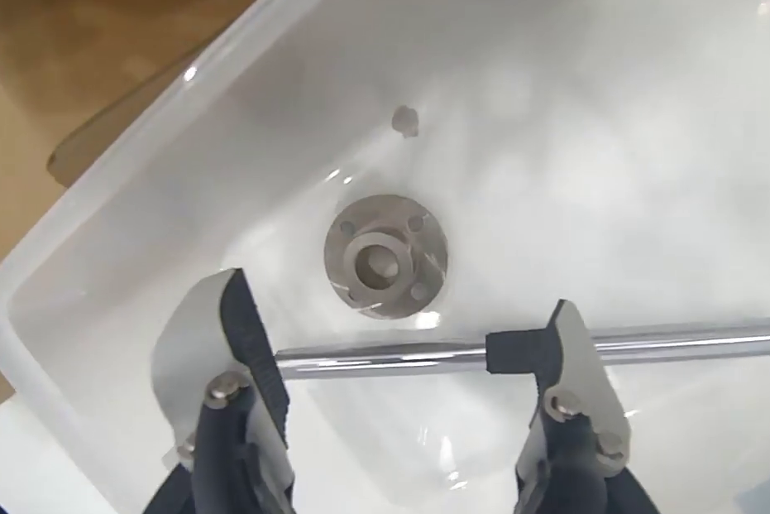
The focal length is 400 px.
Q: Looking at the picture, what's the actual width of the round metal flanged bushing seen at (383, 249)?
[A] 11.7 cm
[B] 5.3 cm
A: [B]
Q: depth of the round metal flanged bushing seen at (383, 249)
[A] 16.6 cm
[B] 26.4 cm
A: [A]
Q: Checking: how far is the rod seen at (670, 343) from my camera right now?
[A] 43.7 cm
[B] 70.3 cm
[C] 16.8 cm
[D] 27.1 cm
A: [C]
